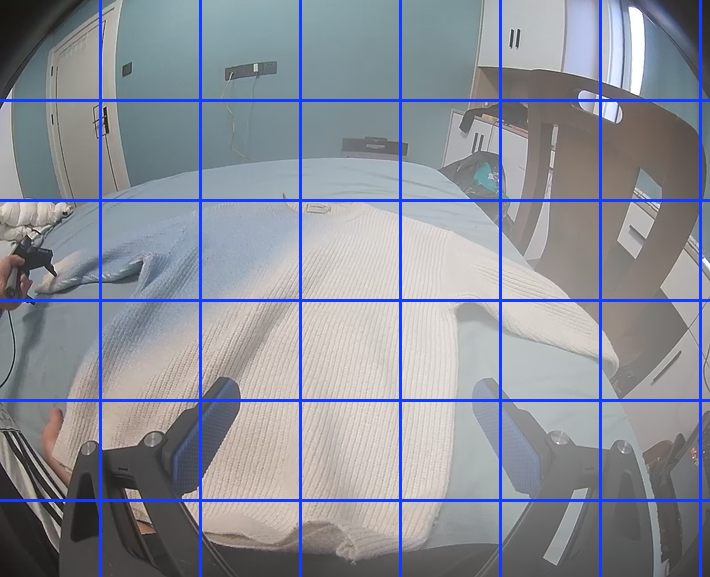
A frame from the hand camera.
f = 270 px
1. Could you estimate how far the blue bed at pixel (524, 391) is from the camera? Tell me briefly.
Looks like 284 millimeters.
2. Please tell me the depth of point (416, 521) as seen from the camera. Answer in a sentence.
I'd say 167 millimeters.
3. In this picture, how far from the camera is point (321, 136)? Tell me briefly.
Maybe 1584 millimeters.
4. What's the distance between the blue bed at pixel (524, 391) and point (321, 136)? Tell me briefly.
Just about 1854 millimeters.
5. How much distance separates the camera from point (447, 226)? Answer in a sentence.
It's about 589 millimeters away.
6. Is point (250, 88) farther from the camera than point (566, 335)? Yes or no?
yes
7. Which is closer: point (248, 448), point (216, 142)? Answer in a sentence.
Pretty sure it's point (248, 448).
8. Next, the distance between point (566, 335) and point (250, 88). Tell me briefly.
Around 1991 millimeters.
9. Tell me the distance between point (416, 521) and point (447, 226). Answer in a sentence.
I'd say 575 millimeters.
